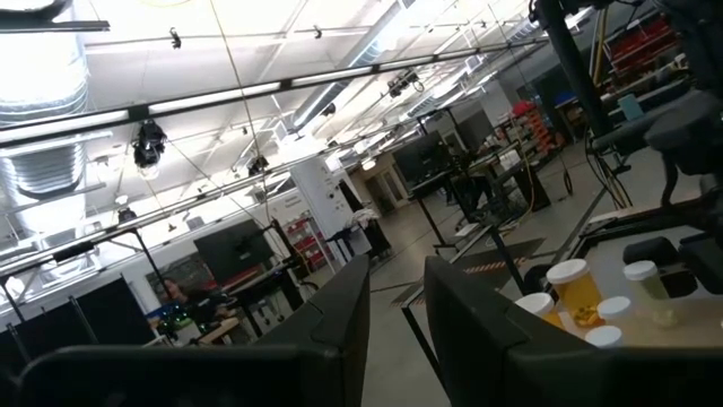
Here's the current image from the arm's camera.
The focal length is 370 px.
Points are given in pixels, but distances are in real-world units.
I'd like to know the distance between the spot at <134, 253> and the spot at <450, 118>. Somewhere around 4.3 meters.
I want the one farther from the camera, the spot at <447, 329> or the spot at <221, 169>. I'd go with the spot at <221, 169>.
From where this photo was taken, how far away is the spot at <435, 262>? Close to 0.1 meters.
How far away from the viewer does the spot at <134, 253> sit? Approximately 4.3 meters.
Let me check the distance from the spot at <221, 169> to the spot at <34, 277>. They're about 2.2 meters apart.
